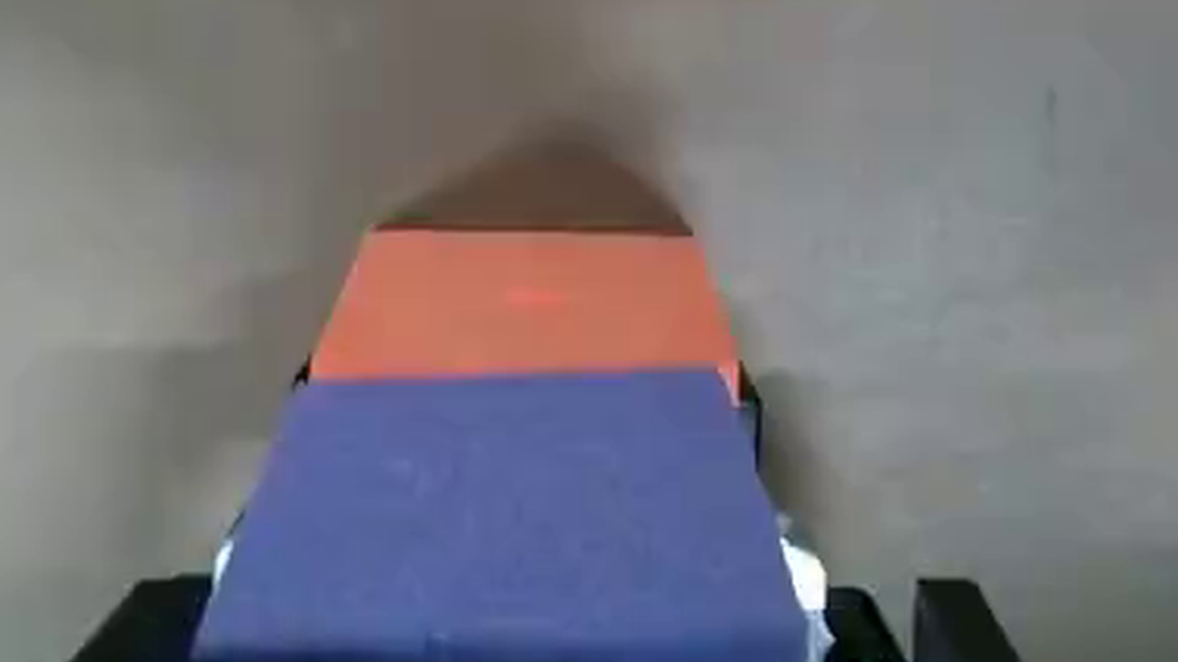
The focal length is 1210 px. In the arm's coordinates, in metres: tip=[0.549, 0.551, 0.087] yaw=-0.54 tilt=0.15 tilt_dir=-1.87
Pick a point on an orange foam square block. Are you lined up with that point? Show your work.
Orange foam square block: pixel (520, 299)
Going straight down, the gripper lands at: (569, 588)
Offset right in the picture ≈ -0.008 m
Offset up in the picture ≈ 0.025 m
Picture right, in the arm's axes = (cos(yaw), sin(yaw)) = (cos(-0.54), sin(-0.54)) = (0.858, -0.514)
Picture up, in the arm's axes = (-sin(yaw), cos(yaw)) = (0.514, 0.858)
Move = offset right × picture right + offset up × picture up = -0.008 × (0.858, -0.514) + 0.025 × (0.514, 0.858) = (0.006, 0.026) m
New position = tip + move = (0.549, 0.551) + (0.006, 0.026) = (0.555, 0.577) m
Distance to move = √(0.006² + 0.026²) = 0.027 m
Lined up (within 0.02 m)? 0.027 ≥ 0.02, so no
